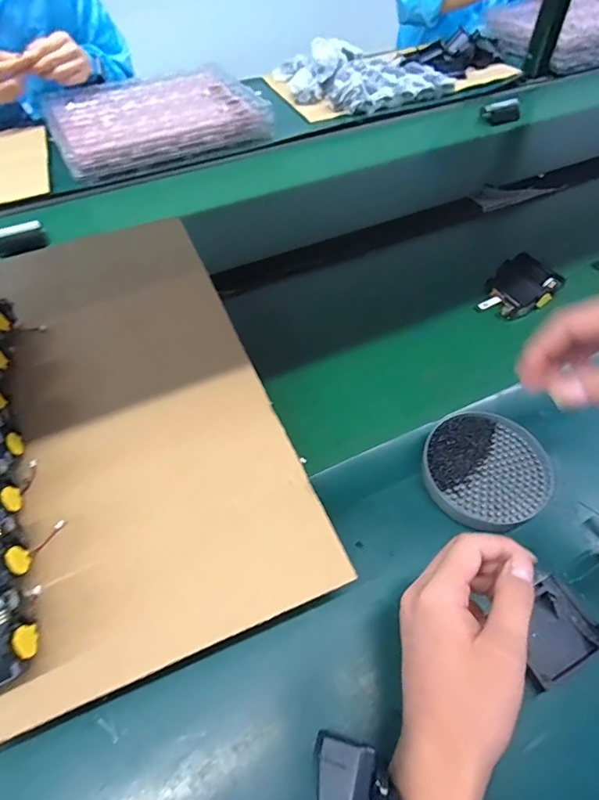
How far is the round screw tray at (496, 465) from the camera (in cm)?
44.6
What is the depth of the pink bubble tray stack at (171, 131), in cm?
90.4
